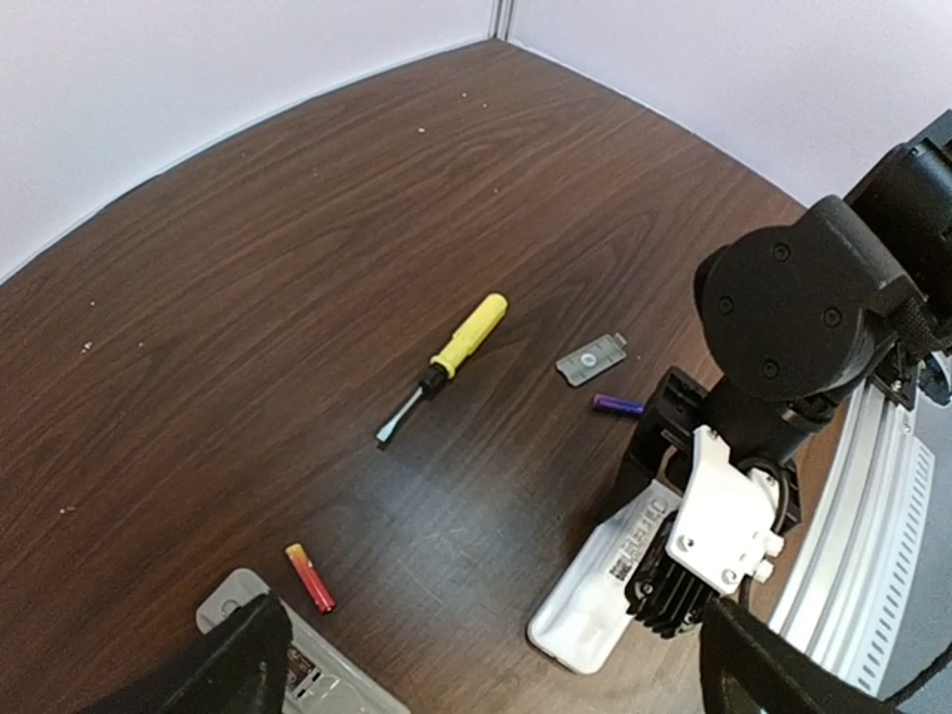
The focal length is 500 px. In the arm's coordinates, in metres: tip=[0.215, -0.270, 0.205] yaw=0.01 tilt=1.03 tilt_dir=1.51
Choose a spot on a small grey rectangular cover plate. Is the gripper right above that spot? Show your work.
Small grey rectangular cover plate: pixel (591, 359)
Spot straight below the gripper: (450, 656)
Error right in the picture: about 0.098 m
Error up in the picture: about 0.213 m
Picture right, in the arm's axes = (cos(yaw), sin(yaw)) = (cos(0.01), sin(0.01)) = (1.000, 0.010)
Picture up, in the arm's axes = (-sin(yaw), cos(yaw)) = (-0.010, 1.000)
Move = error right * picture right + error up * picture up = 0.098 * (1.000, 0.010) + 0.213 * (-0.010, 1.000) = (0.096, 0.214) m
Target = tip + move = (0.215, -0.270) + (0.096, 0.214) = (0.311, -0.056) m
Length of the move = sqrt(0.096^2 + 0.214^2) = 0.235 m
Lined up (within 0.02 m)? 0.235 >= 0.02, so no
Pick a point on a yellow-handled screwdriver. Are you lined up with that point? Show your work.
Yellow-handled screwdriver: pixel (448, 365)
Spot straight below the gripper: (450, 656)
Error right in the picture: about -0.010 m
Error up in the picture: about 0.188 m
Picture right, in the arm's axes = (cos(yaw), sin(yaw)) = (cos(0.01), sin(0.01)) = (1.000, 0.010)
Picture up, in the arm's axes = (-sin(yaw), cos(yaw)) = (-0.010, 1.000)
Move = error right * picture right + error up * picture up = -0.010 * (1.000, 0.010) + 0.188 * (-0.010, 1.000) = (-0.012, 0.188) m
Target = tip + move = (0.215, -0.270) + (-0.012, 0.188) = (0.203, -0.082) m
Length of the move = sqrt((-0.012)^2 + 0.188^2) = 0.188 m
Lined up (within 0.02 m)? 0.188 >= 0.02, so no
